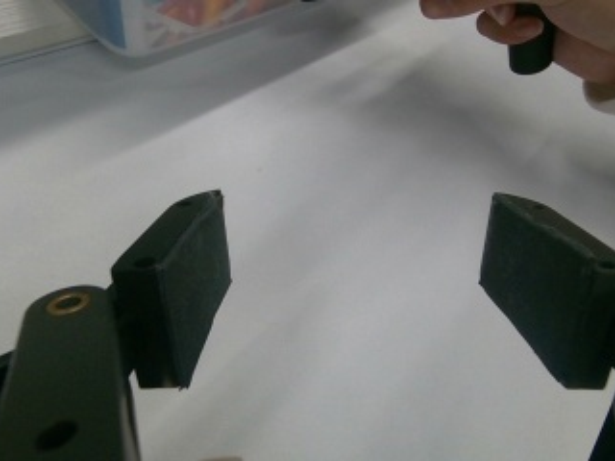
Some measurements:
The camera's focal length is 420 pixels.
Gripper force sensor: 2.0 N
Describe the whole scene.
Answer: Two dark gripper jaws are open over a mostly bare white surface. A translucent plastic container with colorful contents sits at the top left. At the top right, a hand holds a dark cylindrical object.
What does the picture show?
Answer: An open black gripper over a white surface, with a plastic container and a person's hand near the top edge.
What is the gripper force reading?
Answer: 2.0 N
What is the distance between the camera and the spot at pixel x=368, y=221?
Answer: Somewhere near 0.205 m.
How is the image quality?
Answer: Slightly grainy, with soft shadows
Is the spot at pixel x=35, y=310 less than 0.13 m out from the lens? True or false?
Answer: true
